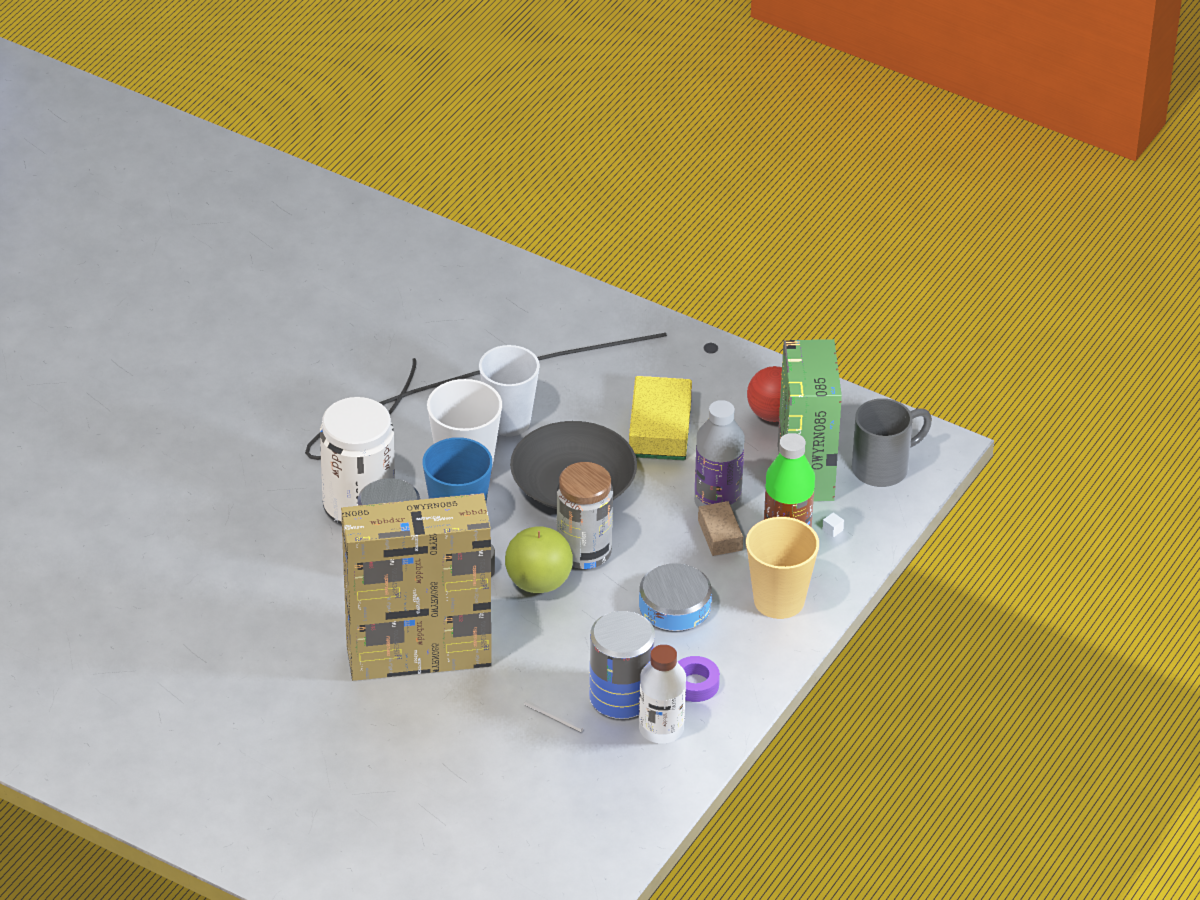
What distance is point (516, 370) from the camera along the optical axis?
5.409 m

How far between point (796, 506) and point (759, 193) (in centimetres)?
194.4

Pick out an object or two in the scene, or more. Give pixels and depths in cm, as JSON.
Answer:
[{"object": "cup", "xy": [512, 385], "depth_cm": 533.9}, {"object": "bowl", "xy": [565, 450], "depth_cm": 538.3}]

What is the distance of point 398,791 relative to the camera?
16.363ft

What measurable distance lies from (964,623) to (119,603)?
63.47 inches

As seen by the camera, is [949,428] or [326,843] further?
[949,428]

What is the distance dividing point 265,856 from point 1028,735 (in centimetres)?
163.2

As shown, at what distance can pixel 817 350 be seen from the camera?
5.272 metres

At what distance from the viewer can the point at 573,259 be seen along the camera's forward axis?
273.39 inches

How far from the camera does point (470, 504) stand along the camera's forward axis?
5.000 metres

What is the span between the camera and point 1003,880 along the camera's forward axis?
19.768 ft

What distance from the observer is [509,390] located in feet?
17.535

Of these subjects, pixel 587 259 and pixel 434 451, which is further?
pixel 587 259

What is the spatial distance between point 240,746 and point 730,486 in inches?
27.06

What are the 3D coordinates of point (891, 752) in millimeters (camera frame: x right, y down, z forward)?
(410, 425, 6194)

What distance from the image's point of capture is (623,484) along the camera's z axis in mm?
5326

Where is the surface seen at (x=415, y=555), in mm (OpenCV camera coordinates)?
(-209, 119, 4984)
